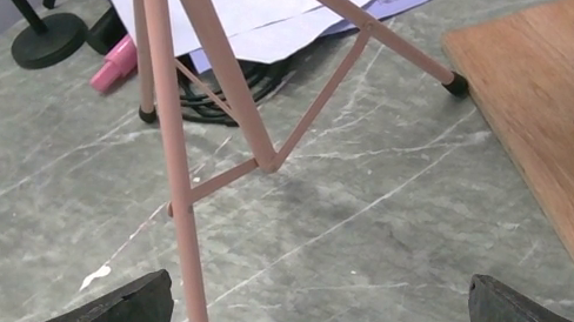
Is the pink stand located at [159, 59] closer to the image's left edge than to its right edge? yes
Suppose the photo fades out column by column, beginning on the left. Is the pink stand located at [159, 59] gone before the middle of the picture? yes
